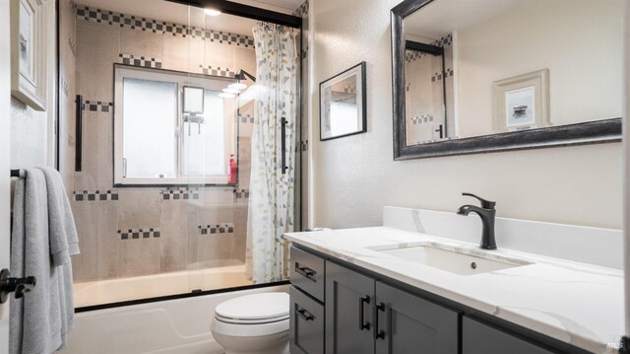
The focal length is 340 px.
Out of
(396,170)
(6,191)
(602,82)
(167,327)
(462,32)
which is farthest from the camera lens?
(167,327)

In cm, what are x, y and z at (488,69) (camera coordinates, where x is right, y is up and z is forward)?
(66, 41, 129)

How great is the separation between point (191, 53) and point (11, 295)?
7.51 ft

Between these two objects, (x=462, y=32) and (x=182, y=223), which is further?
(x=182, y=223)

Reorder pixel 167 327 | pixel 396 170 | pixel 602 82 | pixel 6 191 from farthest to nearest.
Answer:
1. pixel 167 327
2. pixel 396 170
3. pixel 602 82
4. pixel 6 191

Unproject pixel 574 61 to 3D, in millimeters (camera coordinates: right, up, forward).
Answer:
(781, 347, 1018)

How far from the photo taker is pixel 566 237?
1.01 m

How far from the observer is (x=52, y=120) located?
78.0 inches

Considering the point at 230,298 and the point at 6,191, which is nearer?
the point at 6,191

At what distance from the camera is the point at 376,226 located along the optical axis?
1919 mm

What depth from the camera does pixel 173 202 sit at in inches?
117

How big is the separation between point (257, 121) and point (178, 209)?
107 centimetres

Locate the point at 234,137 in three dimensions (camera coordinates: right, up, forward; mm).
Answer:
(-655, 322, 2760)

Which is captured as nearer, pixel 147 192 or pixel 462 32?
pixel 462 32

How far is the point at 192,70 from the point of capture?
284 cm

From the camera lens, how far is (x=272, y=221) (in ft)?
9.02

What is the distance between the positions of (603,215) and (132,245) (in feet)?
10.1

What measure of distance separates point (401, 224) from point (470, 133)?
0.55m

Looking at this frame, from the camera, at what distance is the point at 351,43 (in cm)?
217

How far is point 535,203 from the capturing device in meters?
1.13

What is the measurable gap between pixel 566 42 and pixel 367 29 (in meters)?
1.16

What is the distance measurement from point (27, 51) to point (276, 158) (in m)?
1.69

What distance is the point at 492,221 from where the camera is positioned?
3.89 feet
